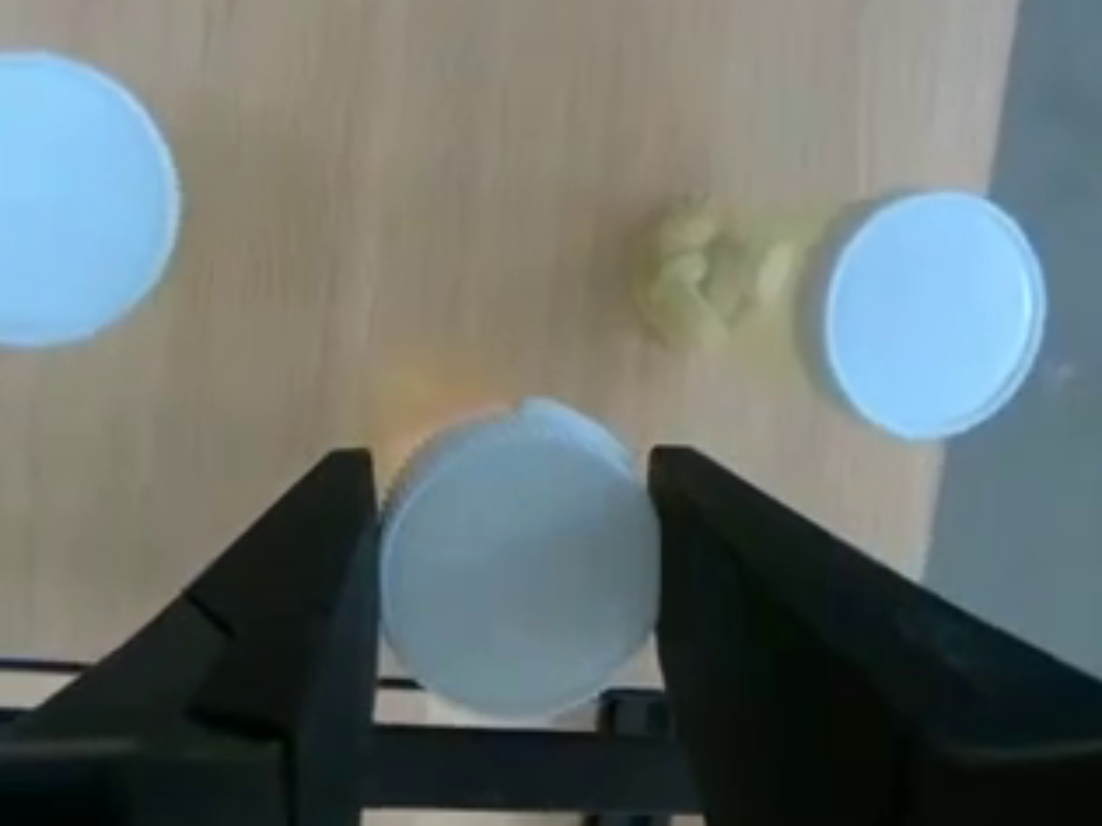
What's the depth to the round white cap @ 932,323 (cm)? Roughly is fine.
12
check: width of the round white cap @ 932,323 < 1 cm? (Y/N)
N
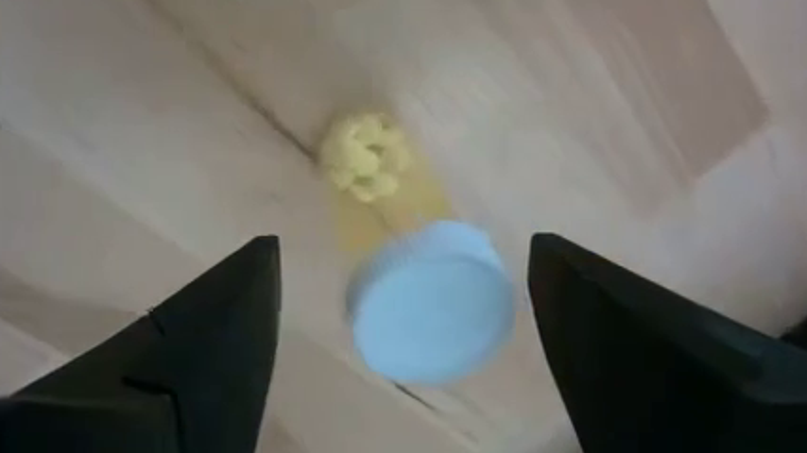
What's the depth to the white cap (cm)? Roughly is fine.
9
